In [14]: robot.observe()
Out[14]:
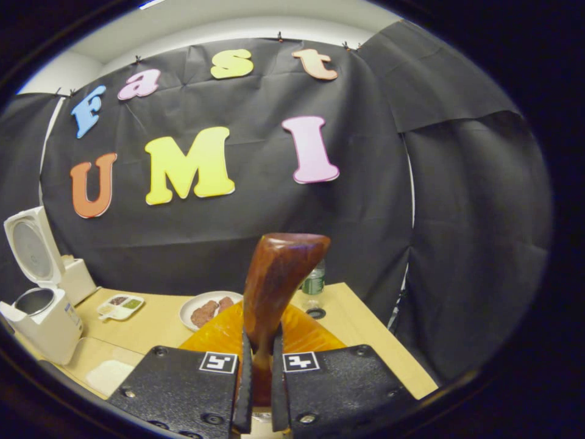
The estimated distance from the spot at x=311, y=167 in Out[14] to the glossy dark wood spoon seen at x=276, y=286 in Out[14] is 66.5 cm.
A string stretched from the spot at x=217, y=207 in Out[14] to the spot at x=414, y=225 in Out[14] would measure 83.7 cm.
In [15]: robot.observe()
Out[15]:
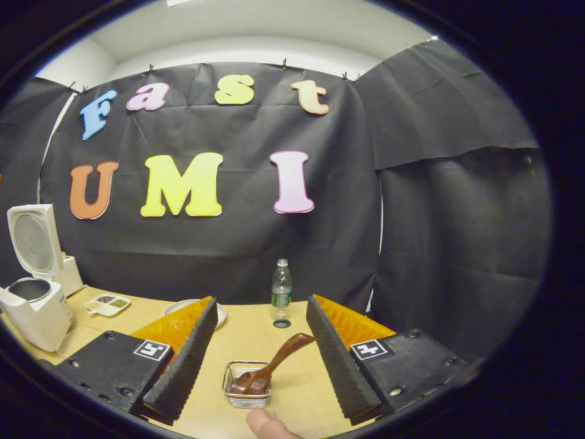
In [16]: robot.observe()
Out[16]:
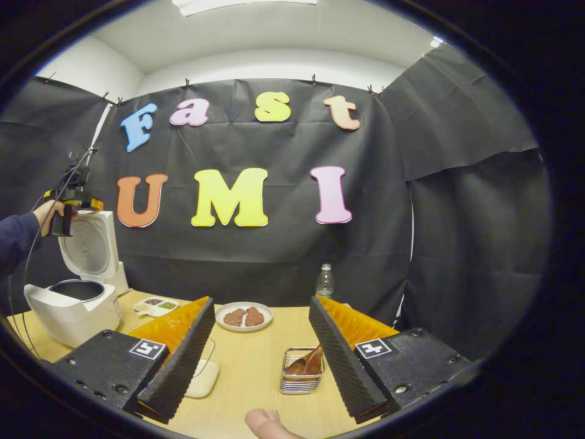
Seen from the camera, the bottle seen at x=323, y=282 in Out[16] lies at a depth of 62.8 cm.
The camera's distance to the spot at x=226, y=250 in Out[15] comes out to 74.1 cm.
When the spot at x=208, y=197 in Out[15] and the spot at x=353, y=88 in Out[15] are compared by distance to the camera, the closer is the spot at x=208, y=197 in Out[15].
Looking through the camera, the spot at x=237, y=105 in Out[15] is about 79.3 cm away.
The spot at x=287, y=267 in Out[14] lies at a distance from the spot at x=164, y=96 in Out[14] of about 97.7 cm.
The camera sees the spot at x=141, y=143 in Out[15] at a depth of 63.4 cm.
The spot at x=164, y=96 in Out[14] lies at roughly 56.1 cm from the camera.
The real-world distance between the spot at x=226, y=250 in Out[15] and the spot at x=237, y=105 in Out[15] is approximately 79.6 cm.
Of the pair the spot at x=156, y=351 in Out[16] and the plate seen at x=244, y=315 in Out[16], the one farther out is the plate seen at x=244, y=315 in Out[16].
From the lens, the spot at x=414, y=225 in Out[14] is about 77.0 cm away.
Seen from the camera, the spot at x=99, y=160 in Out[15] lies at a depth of 53.0 cm.
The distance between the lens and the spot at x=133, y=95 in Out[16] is 73.8 cm.
